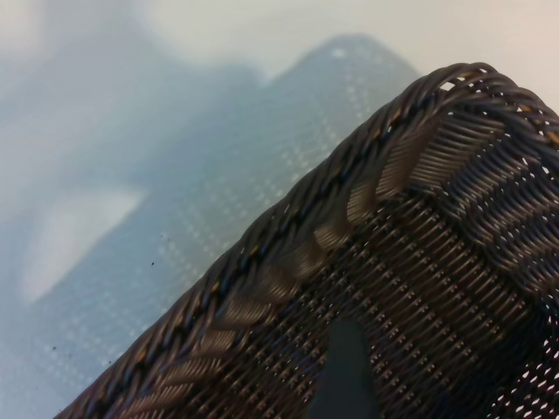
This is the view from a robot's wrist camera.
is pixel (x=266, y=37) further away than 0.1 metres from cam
Yes
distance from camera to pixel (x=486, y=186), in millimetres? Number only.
266
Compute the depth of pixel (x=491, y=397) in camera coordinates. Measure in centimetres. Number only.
29.4
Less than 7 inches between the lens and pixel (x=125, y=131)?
No
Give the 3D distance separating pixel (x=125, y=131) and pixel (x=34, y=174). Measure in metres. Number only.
0.066
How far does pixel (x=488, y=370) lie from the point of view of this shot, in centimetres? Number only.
29.2
